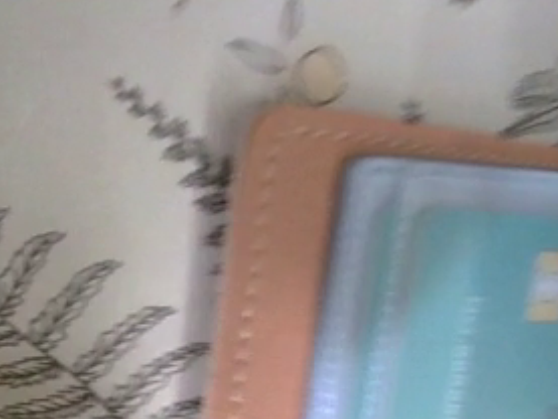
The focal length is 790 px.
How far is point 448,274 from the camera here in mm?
113

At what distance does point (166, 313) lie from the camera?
0.101 metres

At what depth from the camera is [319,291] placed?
0.350 feet

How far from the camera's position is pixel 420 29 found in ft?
0.375

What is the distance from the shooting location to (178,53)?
0.317 feet

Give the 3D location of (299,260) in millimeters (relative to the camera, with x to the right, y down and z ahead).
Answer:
(3, 7, 105)

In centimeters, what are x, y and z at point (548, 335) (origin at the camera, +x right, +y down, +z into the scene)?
(4.3, 2.0, 12.5)

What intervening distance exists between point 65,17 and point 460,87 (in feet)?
0.193

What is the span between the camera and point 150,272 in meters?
0.099

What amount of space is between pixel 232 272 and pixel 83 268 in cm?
2.0

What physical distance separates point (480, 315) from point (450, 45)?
40 mm

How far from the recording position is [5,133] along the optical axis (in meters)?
0.088

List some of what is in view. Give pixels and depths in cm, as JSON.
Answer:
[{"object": "teal card", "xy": [512, 409], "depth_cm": 12.3}, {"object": "tan cover", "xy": [246, 329], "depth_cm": 10.4}]

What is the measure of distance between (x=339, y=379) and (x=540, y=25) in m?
0.063

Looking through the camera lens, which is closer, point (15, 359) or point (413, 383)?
point (15, 359)

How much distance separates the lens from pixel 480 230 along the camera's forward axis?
0.377ft

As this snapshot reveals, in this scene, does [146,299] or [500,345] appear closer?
[146,299]
